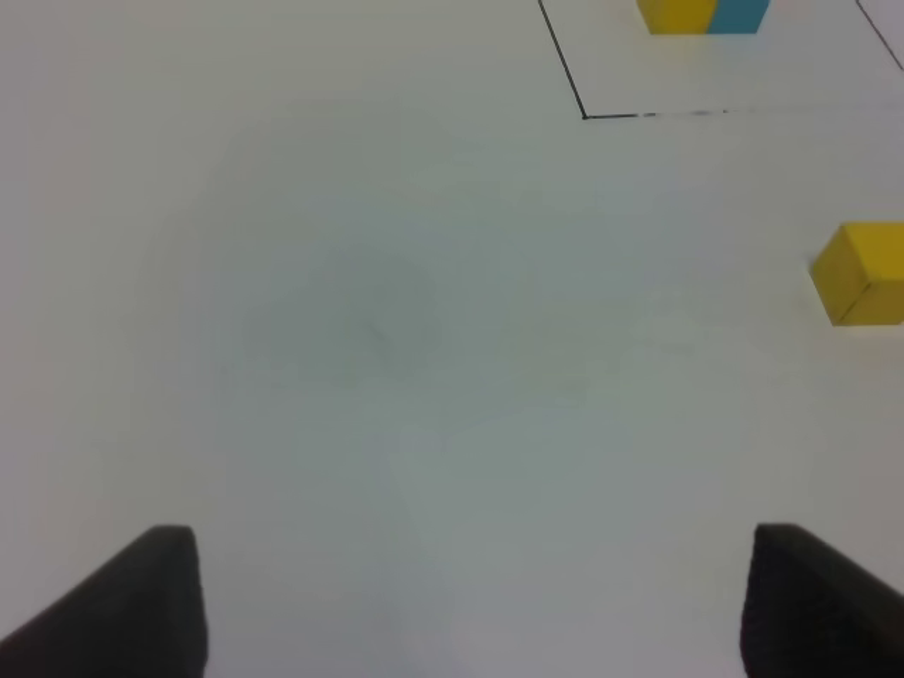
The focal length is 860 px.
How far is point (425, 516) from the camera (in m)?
0.370
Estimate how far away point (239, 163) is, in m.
0.483
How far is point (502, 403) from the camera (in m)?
0.406
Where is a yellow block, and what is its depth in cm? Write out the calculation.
Location: (858, 271)
Endpoints: (857, 223), (857, 324)
Size in pixels = 324 − 223 = 101 px
Real size ≈ 5.1 cm
Distance from the camera = focal length × real size / size in pixels = 860 × 5.1 / 101 = 43.4 cm
